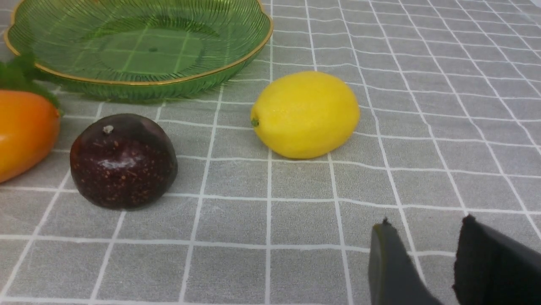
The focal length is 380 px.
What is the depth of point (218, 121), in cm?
34.0
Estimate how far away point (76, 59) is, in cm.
38.7
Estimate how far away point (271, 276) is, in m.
0.236
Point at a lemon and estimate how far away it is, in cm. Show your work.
Position in the image: (306, 114)
Opposite edges: (259, 137), (352, 91)
Span in the image = √((352 − 259)² + (137 − 91)²) = 104 px
Actual span ≈ 8.1 cm
Distance from the camera = focal length × actual span / span in the image = 380 × 8.1 / 104 = 29.6 cm
